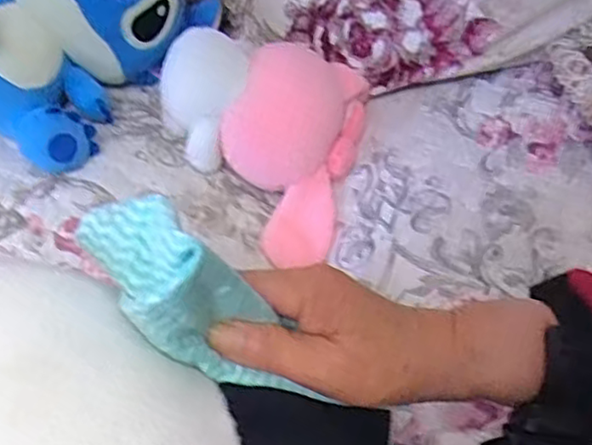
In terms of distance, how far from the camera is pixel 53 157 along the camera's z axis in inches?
25.92

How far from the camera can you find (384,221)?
0.690 meters

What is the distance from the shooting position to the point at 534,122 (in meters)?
0.751

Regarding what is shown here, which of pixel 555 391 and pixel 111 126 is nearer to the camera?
pixel 555 391

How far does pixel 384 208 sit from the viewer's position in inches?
27.50

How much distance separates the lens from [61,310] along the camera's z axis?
273mm

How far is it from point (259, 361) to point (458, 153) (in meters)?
0.475

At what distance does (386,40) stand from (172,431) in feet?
1.950

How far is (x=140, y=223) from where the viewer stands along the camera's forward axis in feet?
0.993

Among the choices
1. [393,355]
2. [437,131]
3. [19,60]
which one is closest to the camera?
[393,355]

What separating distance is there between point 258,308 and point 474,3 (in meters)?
0.543

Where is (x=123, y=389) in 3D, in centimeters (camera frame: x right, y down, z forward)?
(-6.7, 6.5, 25.7)

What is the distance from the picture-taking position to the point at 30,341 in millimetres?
250

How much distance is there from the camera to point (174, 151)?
2.383ft

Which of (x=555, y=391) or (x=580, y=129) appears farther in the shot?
(x=580, y=129)

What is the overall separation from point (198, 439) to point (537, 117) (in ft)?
2.014

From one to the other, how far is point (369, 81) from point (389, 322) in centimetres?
52.1

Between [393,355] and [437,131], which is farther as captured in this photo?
[437,131]

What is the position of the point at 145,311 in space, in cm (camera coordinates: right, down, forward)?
(-6.1, 3.7, 27.0)

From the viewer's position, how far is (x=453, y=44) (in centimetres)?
75.4

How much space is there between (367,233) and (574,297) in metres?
0.368

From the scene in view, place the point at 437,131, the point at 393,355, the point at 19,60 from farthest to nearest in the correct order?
the point at 437,131 → the point at 19,60 → the point at 393,355

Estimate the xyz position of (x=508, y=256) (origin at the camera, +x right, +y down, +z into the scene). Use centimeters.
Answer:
(20.2, 3.2, 64.1)
